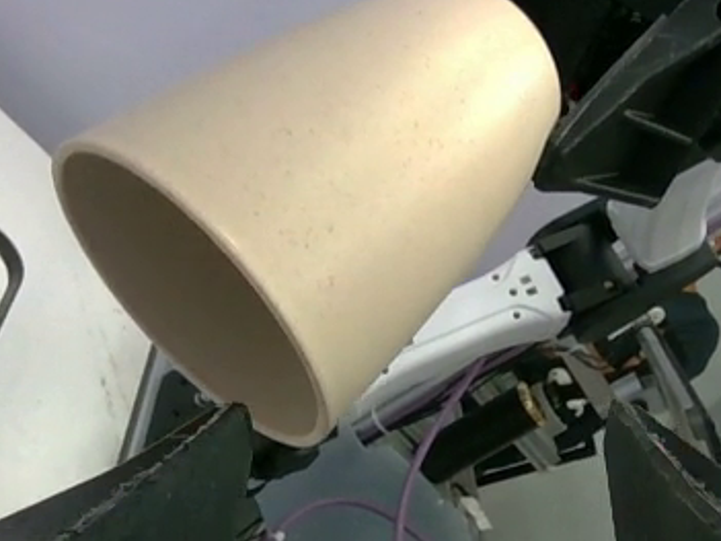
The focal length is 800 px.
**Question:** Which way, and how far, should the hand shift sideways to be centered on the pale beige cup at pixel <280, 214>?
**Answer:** Left by 1.0 in.

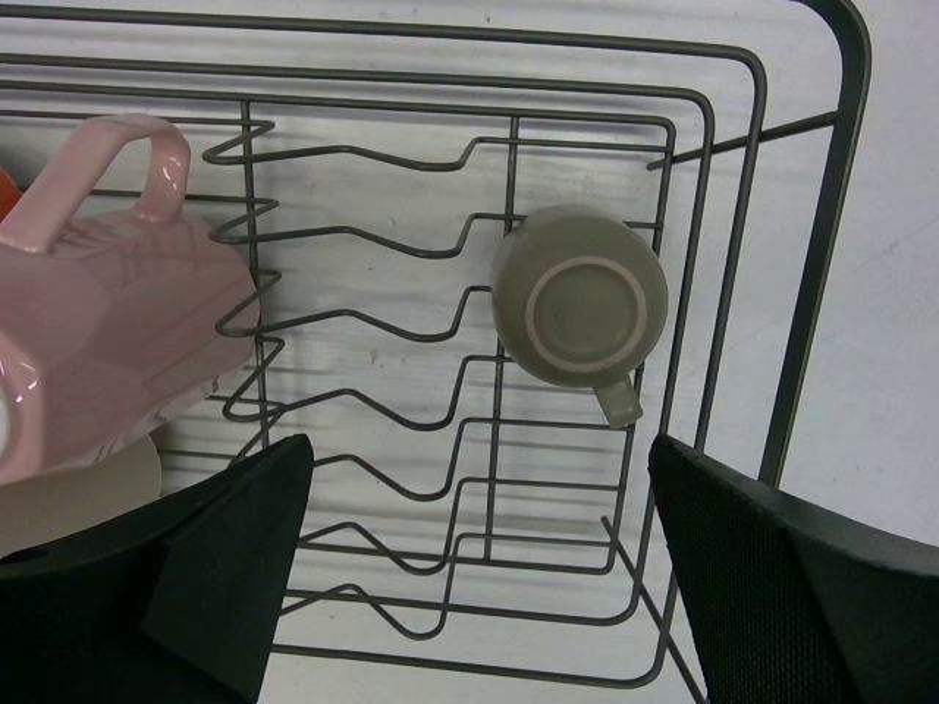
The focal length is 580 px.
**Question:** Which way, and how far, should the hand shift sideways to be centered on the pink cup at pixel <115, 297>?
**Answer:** Left by 4.3 in.

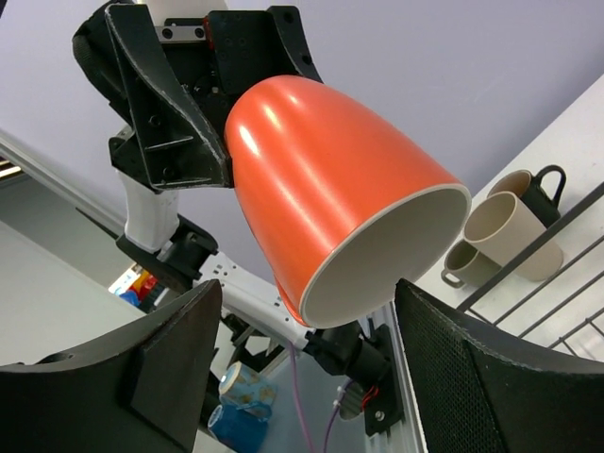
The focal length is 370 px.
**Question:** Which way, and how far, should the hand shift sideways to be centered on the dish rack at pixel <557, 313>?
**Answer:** Right by 11.0 in.

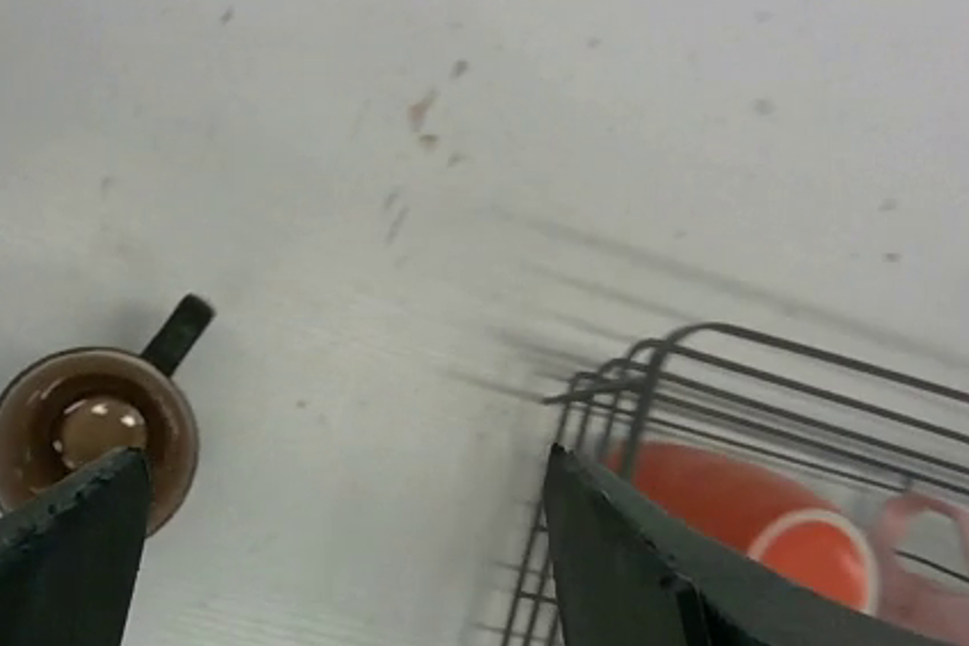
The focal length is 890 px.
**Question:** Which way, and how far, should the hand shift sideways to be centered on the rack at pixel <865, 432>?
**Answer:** Right by 10.2 in.

